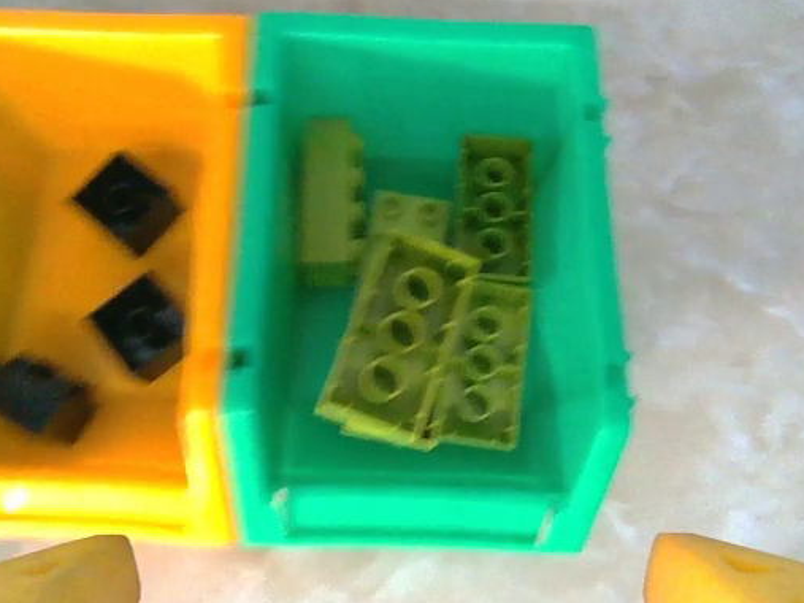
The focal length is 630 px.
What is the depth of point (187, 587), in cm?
24.5
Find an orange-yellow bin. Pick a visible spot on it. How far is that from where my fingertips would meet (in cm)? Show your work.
Where the fingertips would meet: pixel (393, 566), depth ≈ 9.3 cm
Orange-yellow bin: pixel (13, 105), depth ≈ 24.7 cm
Ahead = object depth - fingertip depth = 24.7 - 9.3 = 15.4 cm
Right of the fingertips ≈ -15.1 cm
Down from the fingertips ≈ -12.5 cm
Total distance = √(ahead² + right² + down²) = √(15.4² + (-15.1)² + (-12.5)²) = 24.9 cm
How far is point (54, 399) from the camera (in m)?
0.226
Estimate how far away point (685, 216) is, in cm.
28.5
